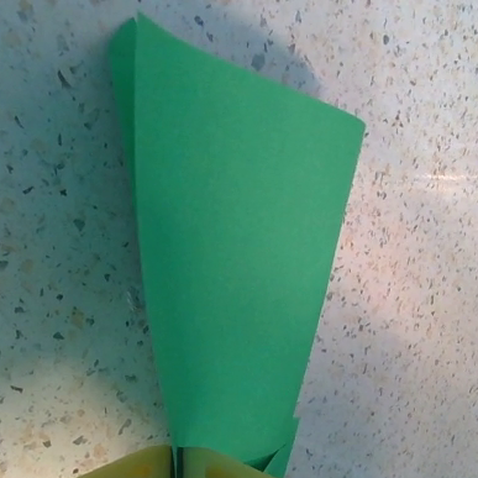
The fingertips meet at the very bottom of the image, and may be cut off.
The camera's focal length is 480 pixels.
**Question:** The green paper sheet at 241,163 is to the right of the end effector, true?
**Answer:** Yep.

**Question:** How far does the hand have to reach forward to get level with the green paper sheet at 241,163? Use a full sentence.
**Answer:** Projected onto the approach axis, the distance from the fingertips to the green paper sheet at 241,163 comes to 2.5 inches.

